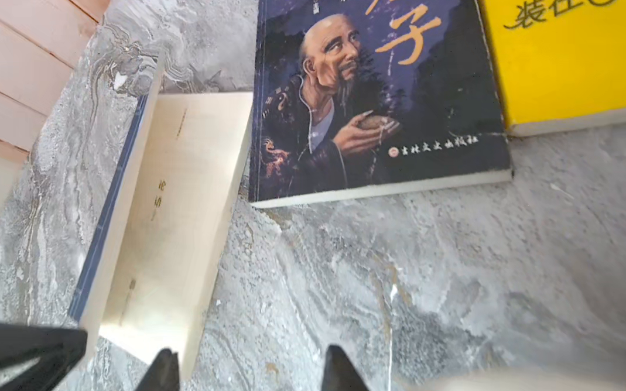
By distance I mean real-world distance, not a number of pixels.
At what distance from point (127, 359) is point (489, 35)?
30.3cm

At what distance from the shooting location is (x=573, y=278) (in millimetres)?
194

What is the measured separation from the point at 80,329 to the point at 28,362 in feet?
0.088

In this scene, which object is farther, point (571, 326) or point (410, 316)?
point (410, 316)

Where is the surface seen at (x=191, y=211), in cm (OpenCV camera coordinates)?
(-9.1, 1.0, 28.0)

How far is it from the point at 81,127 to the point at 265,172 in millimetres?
266

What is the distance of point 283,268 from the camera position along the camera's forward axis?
251 millimetres

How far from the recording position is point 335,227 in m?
0.244

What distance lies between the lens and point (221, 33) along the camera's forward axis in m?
0.332

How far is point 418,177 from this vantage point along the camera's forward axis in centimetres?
21.4

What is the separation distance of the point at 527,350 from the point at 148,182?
0.857 ft

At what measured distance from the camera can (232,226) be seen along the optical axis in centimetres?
27.5

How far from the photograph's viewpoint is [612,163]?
199mm

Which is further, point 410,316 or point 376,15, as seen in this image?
point 376,15

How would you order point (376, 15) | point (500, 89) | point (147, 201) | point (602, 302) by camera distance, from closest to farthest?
point (602, 302) → point (500, 89) → point (376, 15) → point (147, 201)

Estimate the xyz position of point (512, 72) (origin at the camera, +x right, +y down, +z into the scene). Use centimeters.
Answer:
(9.8, -5.9, 20.8)

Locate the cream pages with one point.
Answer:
[176,195]

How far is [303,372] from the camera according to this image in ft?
0.755
